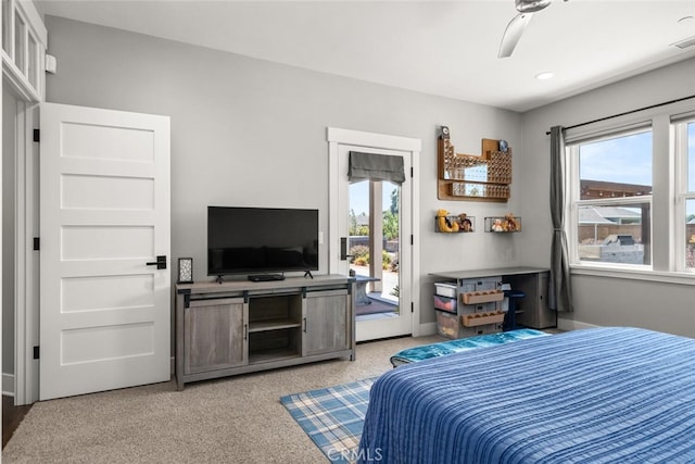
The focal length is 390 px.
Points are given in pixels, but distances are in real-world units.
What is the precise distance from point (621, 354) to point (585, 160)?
11.4 ft

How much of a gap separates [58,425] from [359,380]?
1.97 m

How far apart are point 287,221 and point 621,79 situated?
12.3ft

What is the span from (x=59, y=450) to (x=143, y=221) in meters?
1.55

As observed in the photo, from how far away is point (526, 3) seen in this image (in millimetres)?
2268

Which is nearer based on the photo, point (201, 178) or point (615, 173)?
point (201, 178)

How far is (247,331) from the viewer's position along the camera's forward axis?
10.2 ft

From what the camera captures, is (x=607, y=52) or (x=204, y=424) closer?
(x=204, y=424)

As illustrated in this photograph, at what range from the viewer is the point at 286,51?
136 inches

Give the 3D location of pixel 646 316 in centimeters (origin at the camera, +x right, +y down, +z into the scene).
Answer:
(298, 84, 387)

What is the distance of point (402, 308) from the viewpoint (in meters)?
4.30

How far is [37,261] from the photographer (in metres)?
2.74

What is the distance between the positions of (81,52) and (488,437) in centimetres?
364

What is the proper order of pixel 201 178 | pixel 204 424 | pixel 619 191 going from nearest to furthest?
pixel 204 424
pixel 201 178
pixel 619 191

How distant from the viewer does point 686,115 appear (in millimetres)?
3572

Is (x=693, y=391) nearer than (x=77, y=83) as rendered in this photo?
Yes

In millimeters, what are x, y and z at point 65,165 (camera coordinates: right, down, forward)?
(-2011, -473, 2771)

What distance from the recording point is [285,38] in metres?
3.22

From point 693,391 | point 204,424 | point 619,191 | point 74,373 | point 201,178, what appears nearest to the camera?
point 693,391

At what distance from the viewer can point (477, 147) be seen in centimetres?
483

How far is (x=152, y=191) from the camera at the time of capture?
9.93 ft

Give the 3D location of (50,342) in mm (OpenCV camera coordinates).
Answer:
(-2097, 782, 2742)

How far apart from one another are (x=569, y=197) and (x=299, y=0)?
3.78 m
